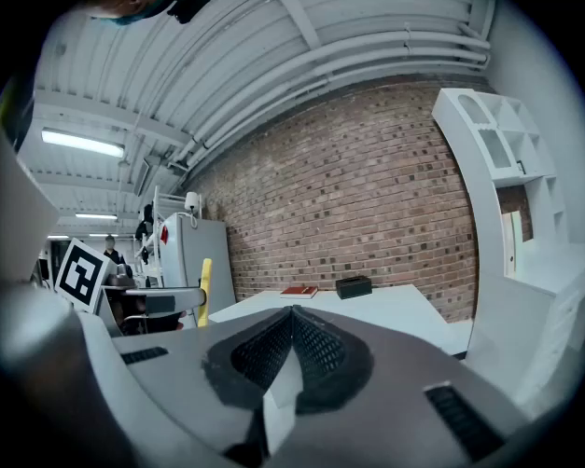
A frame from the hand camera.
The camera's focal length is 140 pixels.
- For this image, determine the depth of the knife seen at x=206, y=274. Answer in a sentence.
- It's about 183mm away.
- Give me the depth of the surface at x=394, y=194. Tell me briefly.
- 803mm, roughly.
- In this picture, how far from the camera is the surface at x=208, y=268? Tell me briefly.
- Maybe 187mm.
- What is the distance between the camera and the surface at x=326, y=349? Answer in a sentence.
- The surface at x=326, y=349 sits about 64mm away.
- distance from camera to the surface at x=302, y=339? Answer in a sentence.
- Its depth is about 86mm.
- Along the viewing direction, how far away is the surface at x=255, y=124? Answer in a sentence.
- The camera is 1359mm from the surface at x=255, y=124.
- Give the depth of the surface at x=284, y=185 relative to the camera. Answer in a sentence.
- I'd say 1184mm.
